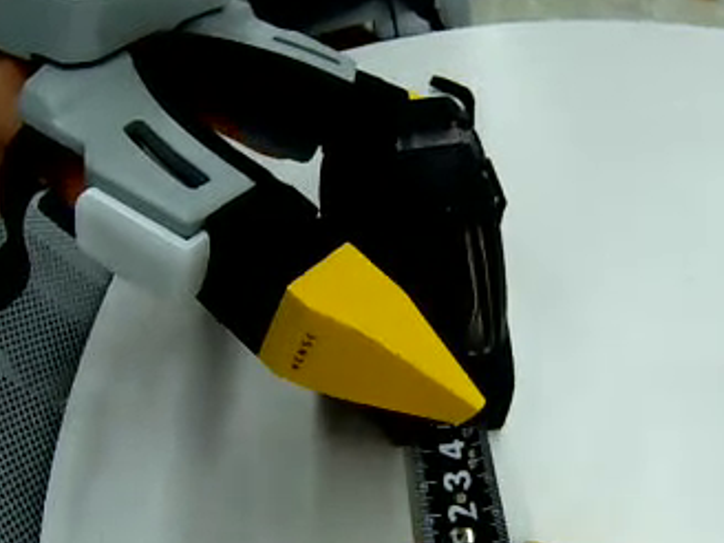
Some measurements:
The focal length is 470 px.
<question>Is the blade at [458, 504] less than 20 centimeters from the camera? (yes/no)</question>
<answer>yes</answer>
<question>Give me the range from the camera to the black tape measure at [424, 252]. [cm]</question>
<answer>Estimated at 12.2 centimeters.</answer>
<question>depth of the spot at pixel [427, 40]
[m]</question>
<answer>The depth is 0.429 meters.</answer>
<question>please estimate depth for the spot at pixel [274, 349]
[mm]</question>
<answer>Around 109 millimeters.</answer>
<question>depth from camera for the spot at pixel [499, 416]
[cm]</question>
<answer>Maybe 13.3 centimeters.</answer>
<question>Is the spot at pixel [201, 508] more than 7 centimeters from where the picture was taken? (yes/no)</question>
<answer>yes</answer>
